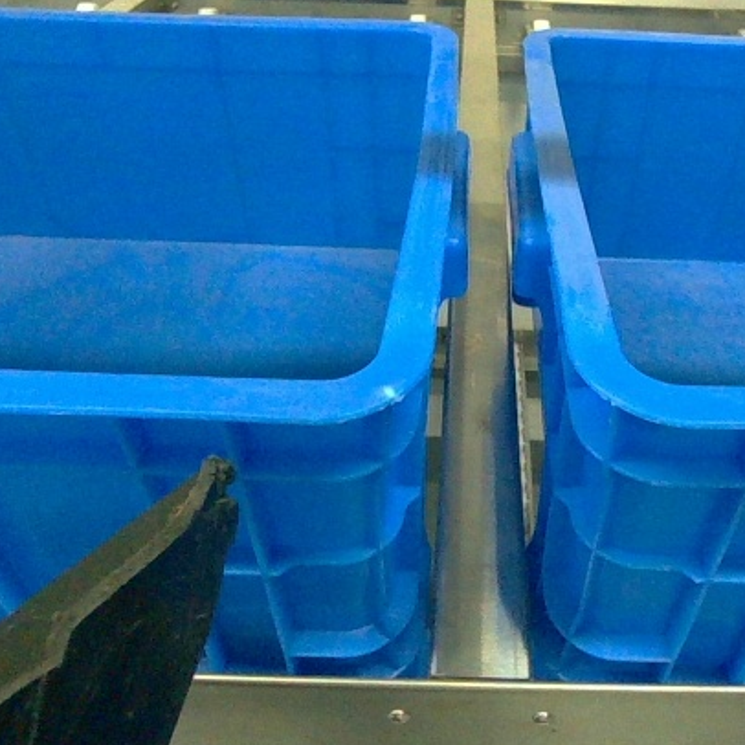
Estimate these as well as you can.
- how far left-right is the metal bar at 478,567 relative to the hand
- Approximately 8 mm left.
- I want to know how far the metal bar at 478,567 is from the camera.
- The depth is 315 mm.
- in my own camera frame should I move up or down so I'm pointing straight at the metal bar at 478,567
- Down.
